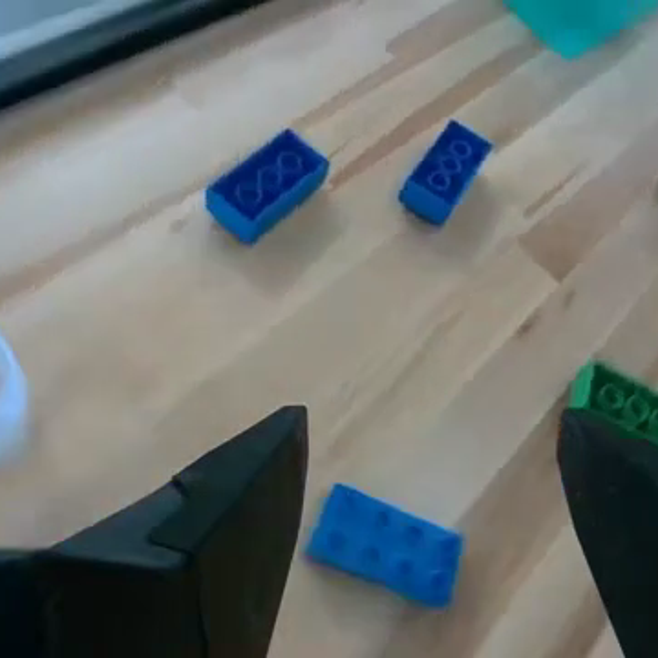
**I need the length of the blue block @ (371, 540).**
I'd guess 2.6 inches.

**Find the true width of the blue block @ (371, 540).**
Maybe 1.2 inches.

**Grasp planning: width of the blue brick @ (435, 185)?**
Just about 1.3 inches.

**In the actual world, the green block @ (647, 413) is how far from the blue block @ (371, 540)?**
They're about 6.7 inches apart.

